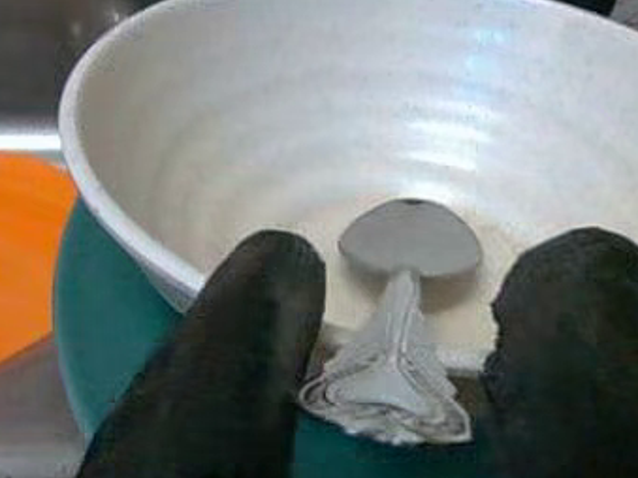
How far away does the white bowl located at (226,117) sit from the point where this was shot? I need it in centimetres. 21.4 cm
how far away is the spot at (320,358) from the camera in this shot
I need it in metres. 0.104 m
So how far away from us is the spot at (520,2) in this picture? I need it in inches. 9.0 in
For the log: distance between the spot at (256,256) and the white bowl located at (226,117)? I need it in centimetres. 12.6 cm
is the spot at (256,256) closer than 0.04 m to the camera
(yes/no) No
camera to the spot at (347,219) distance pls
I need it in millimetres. 223 mm
